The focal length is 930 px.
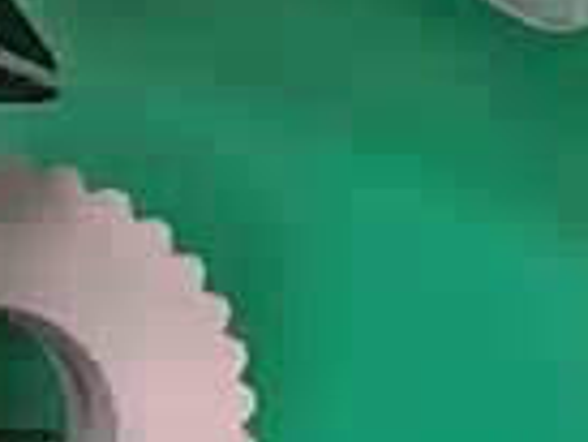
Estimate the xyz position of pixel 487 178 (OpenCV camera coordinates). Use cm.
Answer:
(6.0, -1.3, 28.3)

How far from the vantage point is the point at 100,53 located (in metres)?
0.24

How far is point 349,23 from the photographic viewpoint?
0.886ft

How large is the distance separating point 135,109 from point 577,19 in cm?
13.3

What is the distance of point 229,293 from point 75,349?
0.253 feet

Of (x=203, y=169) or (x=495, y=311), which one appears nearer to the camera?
(x=203, y=169)

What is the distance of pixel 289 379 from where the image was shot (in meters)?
0.25

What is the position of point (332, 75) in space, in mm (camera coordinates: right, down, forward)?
(12, -41, 266)

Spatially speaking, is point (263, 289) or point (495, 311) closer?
point (263, 289)

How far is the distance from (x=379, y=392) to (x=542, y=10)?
0.408ft

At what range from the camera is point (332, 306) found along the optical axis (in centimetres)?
25.8

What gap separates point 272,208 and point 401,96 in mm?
54

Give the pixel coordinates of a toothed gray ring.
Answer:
[152, 384]

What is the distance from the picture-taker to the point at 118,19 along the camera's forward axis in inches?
9.61

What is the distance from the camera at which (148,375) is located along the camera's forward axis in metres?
0.17

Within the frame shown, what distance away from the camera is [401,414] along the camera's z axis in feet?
0.86

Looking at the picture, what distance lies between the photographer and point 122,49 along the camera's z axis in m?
0.24

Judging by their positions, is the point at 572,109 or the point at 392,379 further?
the point at 572,109
